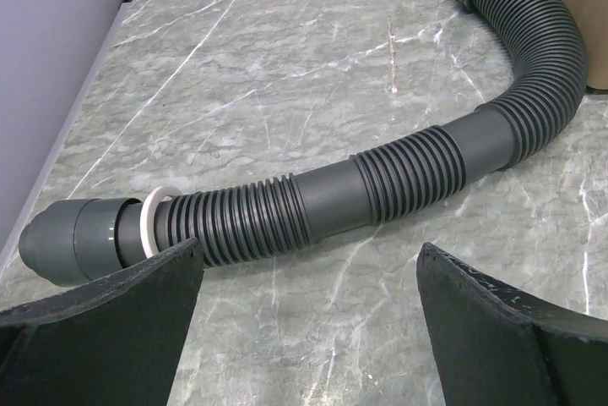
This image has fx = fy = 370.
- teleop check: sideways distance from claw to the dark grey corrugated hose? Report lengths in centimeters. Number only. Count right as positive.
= -3.2
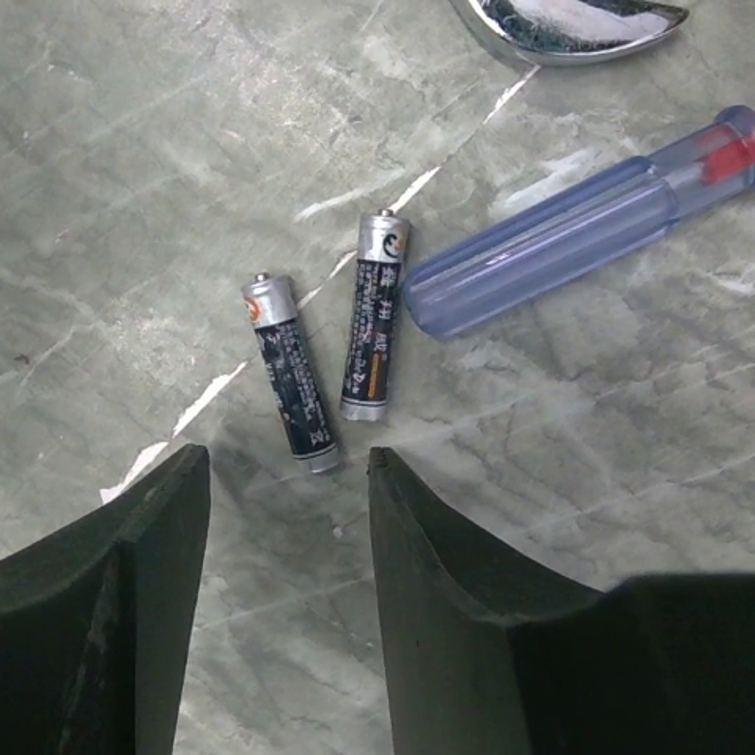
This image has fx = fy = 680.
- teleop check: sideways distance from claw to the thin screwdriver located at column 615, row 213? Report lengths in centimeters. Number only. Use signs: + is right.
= 6.2
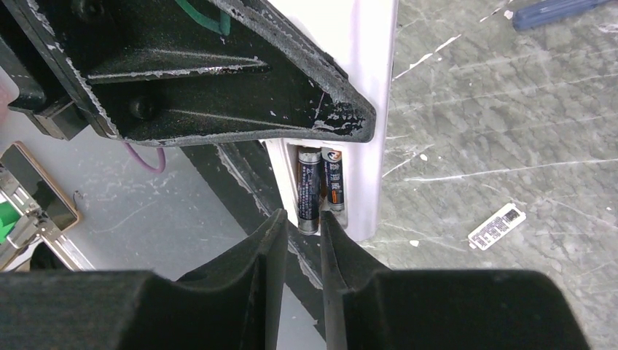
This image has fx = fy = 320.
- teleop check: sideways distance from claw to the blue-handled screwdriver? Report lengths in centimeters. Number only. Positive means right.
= 18.8
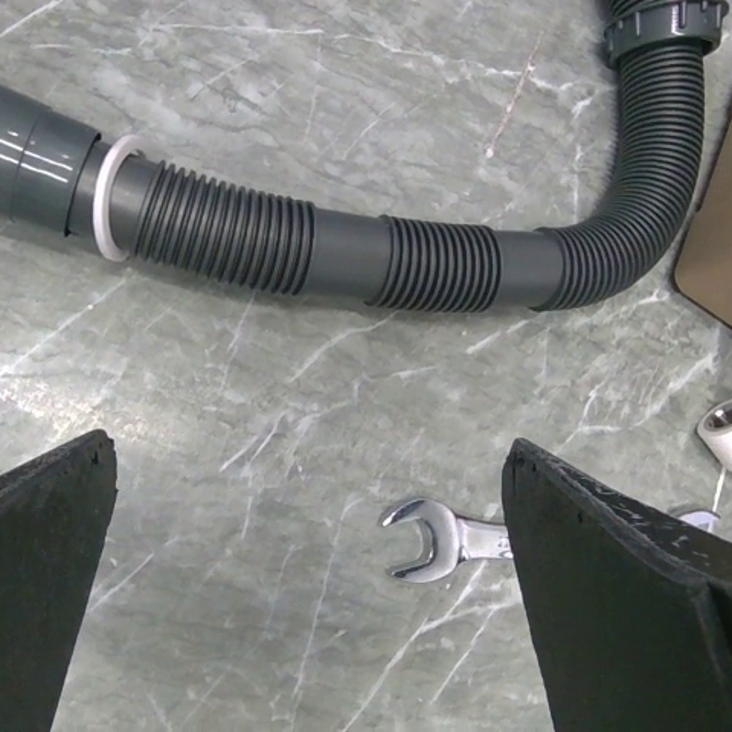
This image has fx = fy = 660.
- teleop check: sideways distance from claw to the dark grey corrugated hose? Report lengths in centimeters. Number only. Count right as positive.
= -11.9
